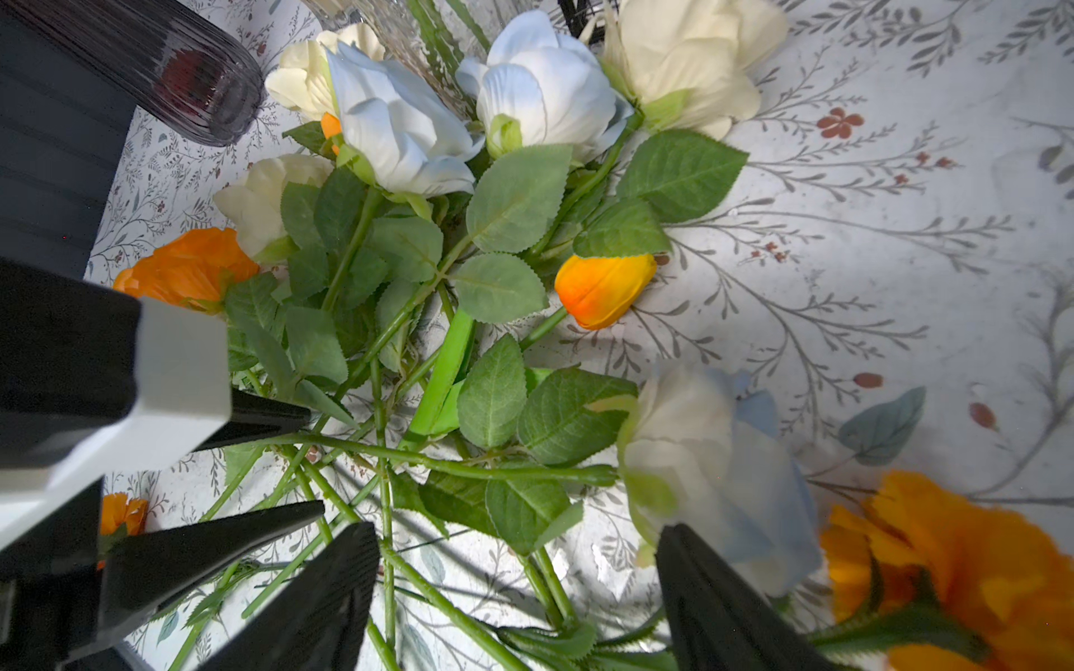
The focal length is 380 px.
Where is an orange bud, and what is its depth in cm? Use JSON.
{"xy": [598, 285], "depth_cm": 16.4}
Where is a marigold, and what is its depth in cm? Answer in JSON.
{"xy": [188, 273], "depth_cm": 28.2}
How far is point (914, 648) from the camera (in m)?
0.10
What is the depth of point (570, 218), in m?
0.18
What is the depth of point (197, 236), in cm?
28.8
